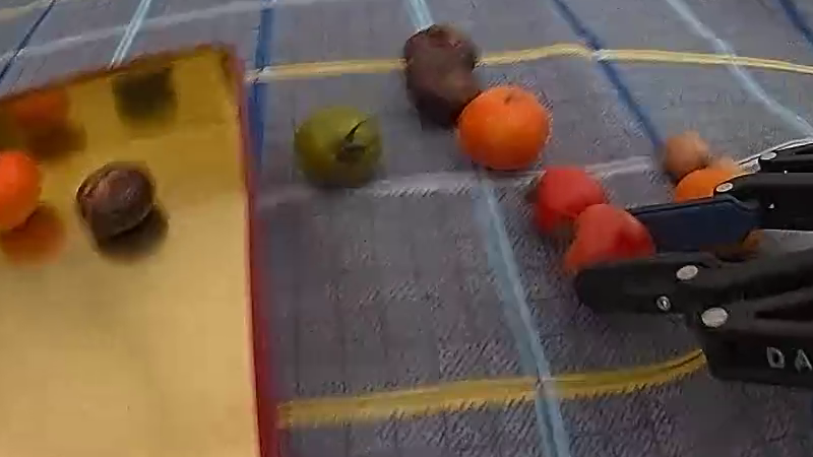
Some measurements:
- Which way could the dark brown fruit @ (x=116, y=202) slide in the image and risk hitting the green fruit @ (x=338, y=147), left or right?
A: right
B: left
- A
- Counting items across the picture from one side, which side, right or left, should you count from for the green fruit @ (x=338, y=147) to be counted after the dark brown fruit @ (x=116, y=202)?
A: left
B: right
- A
